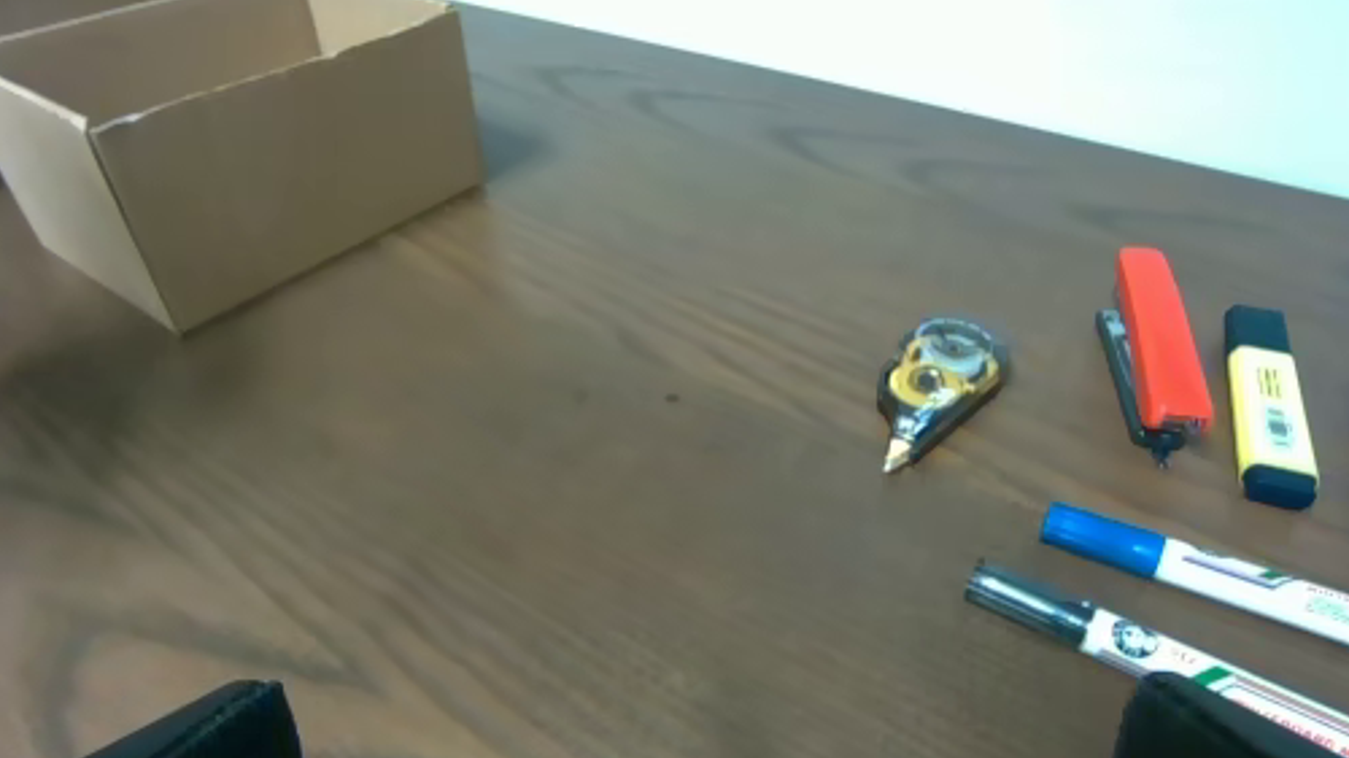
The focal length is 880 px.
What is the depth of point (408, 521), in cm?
31.7
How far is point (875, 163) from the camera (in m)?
0.541
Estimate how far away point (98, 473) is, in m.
0.333
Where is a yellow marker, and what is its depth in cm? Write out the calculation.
Pixel: (1272, 427)
Endpoints: (1234, 411), (1301, 403)
Size in pixels = sqrt((1301 - 1234)^2 + (411 - 403)^2) = 67 px
True size ≈ 2.6 cm
Distance = focal length * true size / size in pixels = 880 * 2.6 / 67 = 34.1 cm
